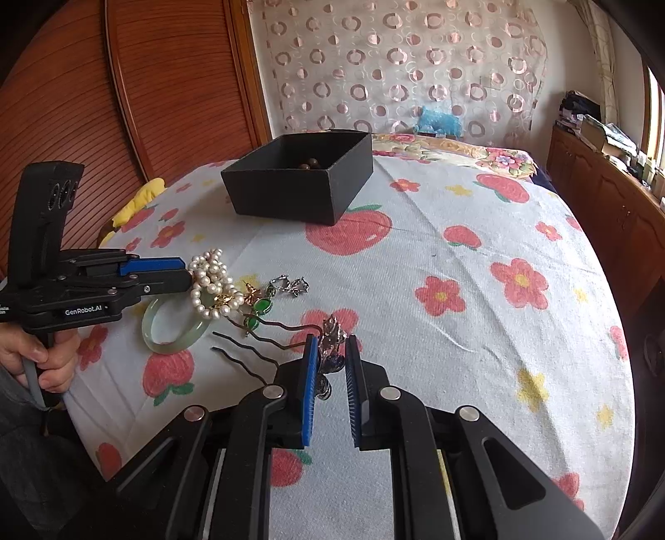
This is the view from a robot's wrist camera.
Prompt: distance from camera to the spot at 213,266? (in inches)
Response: It's roughly 7.3 inches from the lens.

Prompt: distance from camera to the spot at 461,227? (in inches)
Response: It's roughly 8.4 inches from the lens.

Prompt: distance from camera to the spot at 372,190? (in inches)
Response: It's roughly 10.8 inches from the lens.

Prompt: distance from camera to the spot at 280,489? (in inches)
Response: It's roughly 3.7 inches from the lens.

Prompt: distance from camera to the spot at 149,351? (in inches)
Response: It's roughly 6.2 inches from the lens.

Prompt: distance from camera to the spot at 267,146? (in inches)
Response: It's roughly 11.4 inches from the lens.

